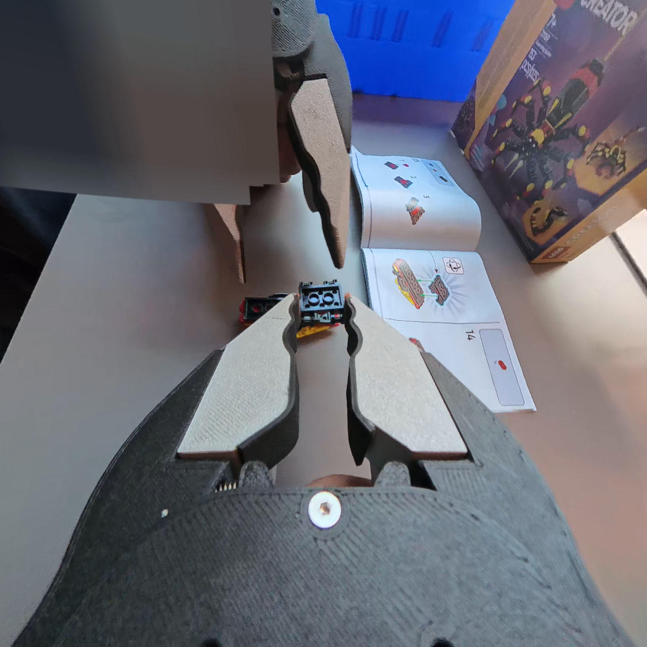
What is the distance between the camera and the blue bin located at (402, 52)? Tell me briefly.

Roughly 30.2 cm from the viewpoint.

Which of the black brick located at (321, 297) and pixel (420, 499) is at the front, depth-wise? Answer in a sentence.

That's pixel (420, 499).

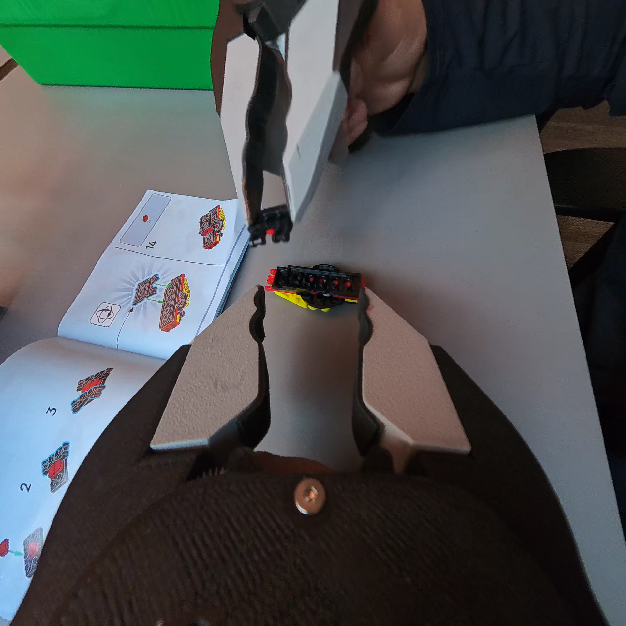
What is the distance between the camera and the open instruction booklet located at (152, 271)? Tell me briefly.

Roughly 19.2 cm from the viewpoint.

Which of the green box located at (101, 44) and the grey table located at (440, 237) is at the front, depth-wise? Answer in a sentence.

That's the grey table.

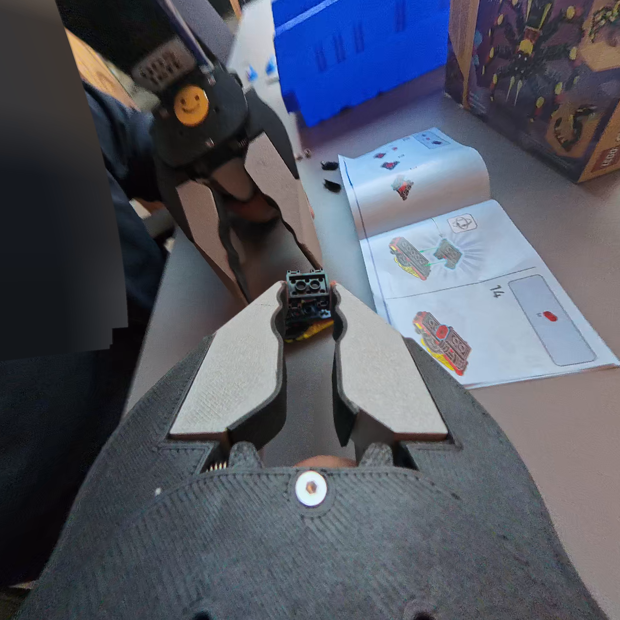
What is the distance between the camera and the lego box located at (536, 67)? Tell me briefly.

Roughly 17.8 cm from the viewpoint.

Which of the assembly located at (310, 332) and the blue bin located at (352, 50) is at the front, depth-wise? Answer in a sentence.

That's the assembly.

